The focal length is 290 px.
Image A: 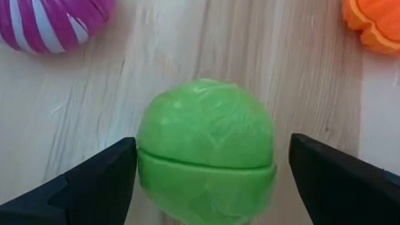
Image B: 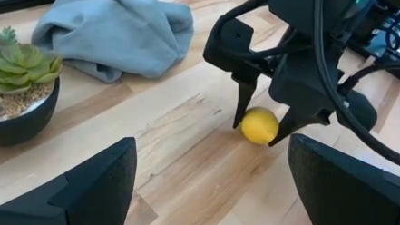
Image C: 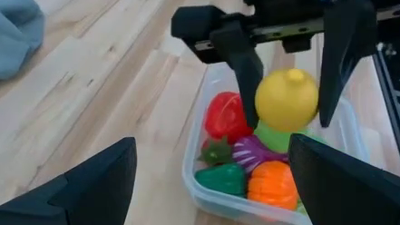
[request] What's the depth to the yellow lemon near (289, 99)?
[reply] 19.8 centimetres
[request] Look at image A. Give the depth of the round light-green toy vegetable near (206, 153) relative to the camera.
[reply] 8.9 centimetres
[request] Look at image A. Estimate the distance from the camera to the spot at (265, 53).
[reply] 13.4 centimetres
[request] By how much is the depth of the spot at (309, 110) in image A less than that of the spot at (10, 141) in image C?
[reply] 17.9 centimetres
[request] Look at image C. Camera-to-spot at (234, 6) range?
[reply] 59.3 centimetres
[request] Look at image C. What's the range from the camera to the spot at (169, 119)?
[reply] 37.0 centimetres
